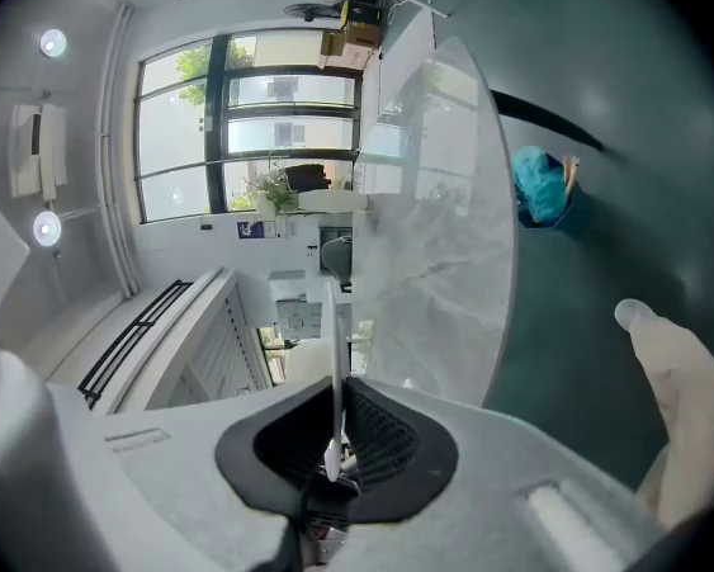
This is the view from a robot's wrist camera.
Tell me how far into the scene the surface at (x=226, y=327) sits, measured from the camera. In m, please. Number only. 3.24
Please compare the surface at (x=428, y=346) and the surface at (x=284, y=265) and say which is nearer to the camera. surface at (x=428, y=346)
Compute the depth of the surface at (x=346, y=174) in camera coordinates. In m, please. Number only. 3.15
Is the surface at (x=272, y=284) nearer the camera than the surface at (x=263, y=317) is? yes
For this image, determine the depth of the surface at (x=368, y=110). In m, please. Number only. 2.34
